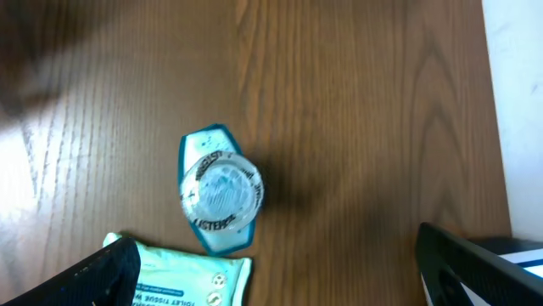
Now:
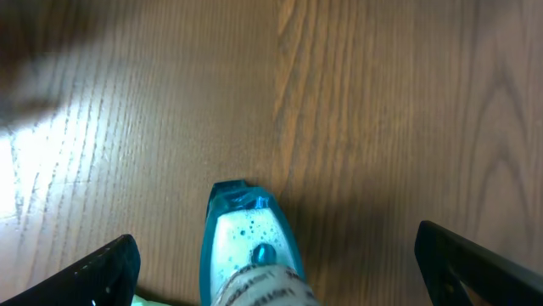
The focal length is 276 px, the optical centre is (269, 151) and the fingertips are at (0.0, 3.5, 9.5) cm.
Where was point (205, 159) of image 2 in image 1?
[185, 131]
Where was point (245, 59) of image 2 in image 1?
[211, 46]
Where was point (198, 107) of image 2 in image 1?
[175, 89]
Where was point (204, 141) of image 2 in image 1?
[183, 116]
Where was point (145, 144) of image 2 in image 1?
[134, 123]
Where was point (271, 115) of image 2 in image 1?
[237, 91]
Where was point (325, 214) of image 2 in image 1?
[289, 169]
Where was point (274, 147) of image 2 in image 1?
[242, 117]
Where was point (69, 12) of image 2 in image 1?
[59, 19]
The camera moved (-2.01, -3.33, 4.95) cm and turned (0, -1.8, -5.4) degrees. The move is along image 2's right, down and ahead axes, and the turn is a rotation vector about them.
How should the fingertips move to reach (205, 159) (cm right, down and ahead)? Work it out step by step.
Match in image 1: (185, 131)
Lens distortion: small
Without the rotation = (185, 131) rotated by (0, 1.8, 5.4) degrees = (197, 124)
Parallax in y = 124 − 159 = -35 px
Pixels from centre = 124 − 151 = -27 px
Depth = (focal length × move down − pixels from centre × move ahead) / parallax = (276 × (-3.33) − (-27) × 4.95) / (-35) = (-919.08 − (-133.65)) / (-35) = -785.43 / (-35) = 22.4 cm
Right of the camera = (x − centre x) × depth / focal length = (205 − 269) × 22.4 / 276 = -5.2 cm
Down from the camera = (y − centre y) × depth / focal length = (159 − 151) × 22.4 / 276 = 0.6 cm
Offset = (right, down, depth) − fingertips = (-5.2, 0.6, 22.4) − (0.0, 3.5, 9.5) = (-5.2, -2.9, 12.9) cm
Between the fingers? no
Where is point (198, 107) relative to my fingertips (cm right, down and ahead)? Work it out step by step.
Match in image 1: (175, 89)
Lens distortion: small
Without the rotation = (175, 89) rotated by (0, 1.8, 5.4) degrees = (191, 82)
Parallax in y = 82 − 107 = -25 px
Pixels from centre = 82 − 151 = -69 px
Depth = (focal length × move down − pixels from centre × move ahead) / parallax = (276 × (-3.33) − (-69) × 4.95) / (-25) = (-919.08 − (-341.55)) / (-25) = -577.53 / (-25) = 23.1 cm
Right of the camera = (x − centre x) × depth / focal length = (198 − 269) × 23.1 / 276 = -5.9 cm
Down from the camera = (y − centre y) × depth / focal length = (107 − 151) × 23.1 / 276 = -3.7 cm
Offset = (right, down, depth) − fingertips = (-5.9, -3.7, 23.1) − (0.0, 3.5, 9.5) = (-5.9, -7.2, 13.6) cm
Between the fingers? no
